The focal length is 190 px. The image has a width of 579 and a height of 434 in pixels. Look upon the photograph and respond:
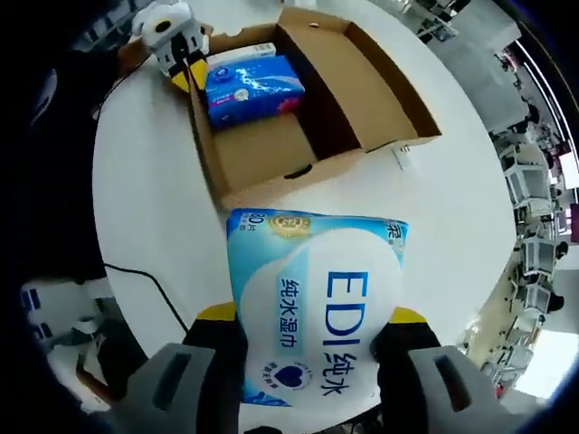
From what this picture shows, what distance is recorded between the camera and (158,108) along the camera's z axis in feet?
0.748

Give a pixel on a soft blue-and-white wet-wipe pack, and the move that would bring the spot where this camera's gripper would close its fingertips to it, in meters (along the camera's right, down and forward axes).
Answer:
[317, 312], offset (-0.005, -0.019, -0.057)

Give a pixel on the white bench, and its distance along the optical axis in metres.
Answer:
(145,208), 0.218 metres

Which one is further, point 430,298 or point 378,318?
point 430,298

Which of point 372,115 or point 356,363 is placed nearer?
point 356,363

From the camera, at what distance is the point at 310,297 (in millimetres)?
71

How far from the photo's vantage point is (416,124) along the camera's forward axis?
9.21 inches

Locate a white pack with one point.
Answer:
(240, 54)

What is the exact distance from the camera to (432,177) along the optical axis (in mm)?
309

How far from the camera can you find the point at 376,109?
0.695ft

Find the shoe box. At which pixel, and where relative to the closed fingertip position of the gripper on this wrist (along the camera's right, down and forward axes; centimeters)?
[271, 158], offset (-5.3, -14.4, 12.5)

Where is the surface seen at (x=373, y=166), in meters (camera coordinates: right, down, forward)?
(0.115, -0.090, 0.284)

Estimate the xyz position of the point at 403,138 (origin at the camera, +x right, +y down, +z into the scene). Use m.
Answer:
(0.141, -0.117, 0.222)

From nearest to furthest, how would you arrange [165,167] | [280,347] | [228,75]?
1. [280,347]
2. [228,75]
3. [165,167]

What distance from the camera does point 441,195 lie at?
12.23 inches

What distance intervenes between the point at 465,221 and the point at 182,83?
23.56 inches

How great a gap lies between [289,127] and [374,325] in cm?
27.2

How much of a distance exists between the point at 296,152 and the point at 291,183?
86 millimetres

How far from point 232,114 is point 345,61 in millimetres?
190

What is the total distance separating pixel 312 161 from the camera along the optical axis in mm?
263

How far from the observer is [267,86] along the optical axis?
0.663 ft
